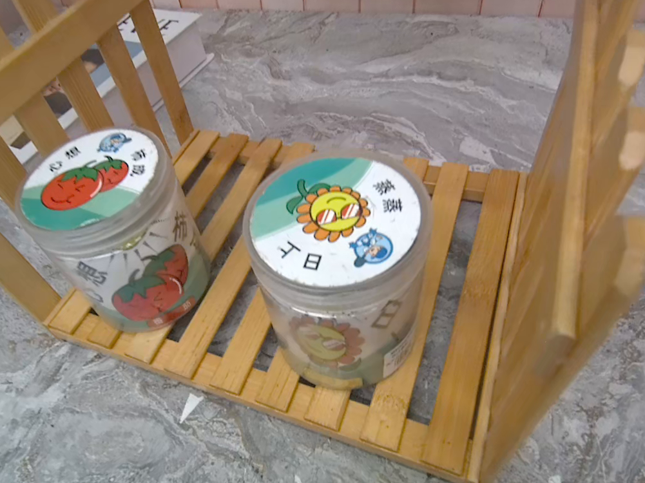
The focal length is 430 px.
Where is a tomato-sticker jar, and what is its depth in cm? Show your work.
Pixel: (99, 201)
Opposite edges: (67, 277), (178, 182)
Span in pixels = √((178 − 67)² + (277 − 182)²) = 146 px
Actual span ≈ 7.7 cm
Distance from the camera = focal length × actual span / span in pixels = 430 × 7.7 / 146 = 22.7 cm
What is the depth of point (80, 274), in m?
0.237
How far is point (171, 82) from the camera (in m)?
0.354
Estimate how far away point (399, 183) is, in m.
0.196
